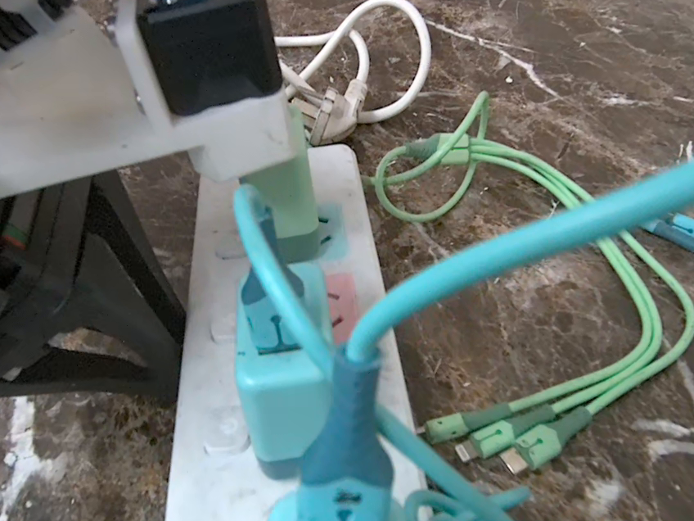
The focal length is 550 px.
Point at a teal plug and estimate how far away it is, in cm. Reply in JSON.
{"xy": [349, 472], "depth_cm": 7.7}
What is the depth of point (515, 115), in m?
0.340
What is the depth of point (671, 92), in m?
0.344
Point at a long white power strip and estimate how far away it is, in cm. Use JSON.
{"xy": [223, 496], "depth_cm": 15.7}
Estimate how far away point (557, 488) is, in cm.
18.8
